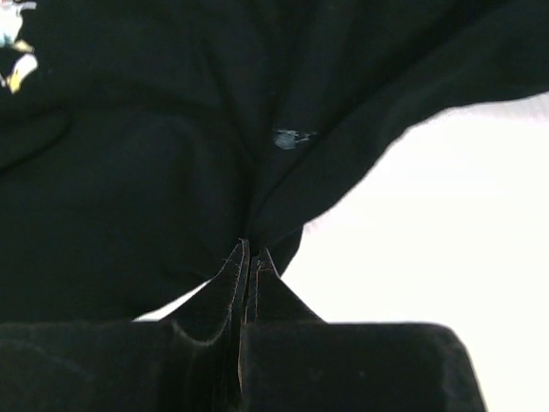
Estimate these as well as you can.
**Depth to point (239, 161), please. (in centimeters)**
Close to 19.2 centimetres.

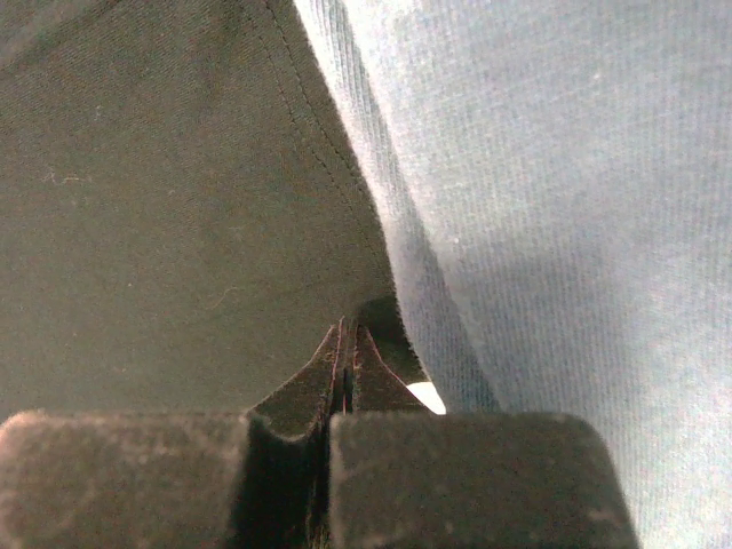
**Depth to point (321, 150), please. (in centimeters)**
Close to 13.6 centimetres.

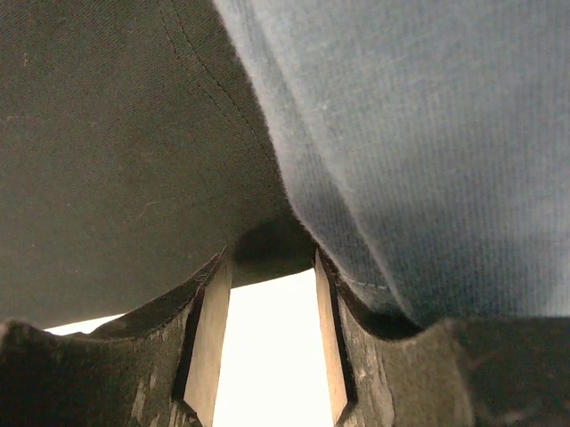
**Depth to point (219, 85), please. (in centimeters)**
Close to 12.6 centimetres.

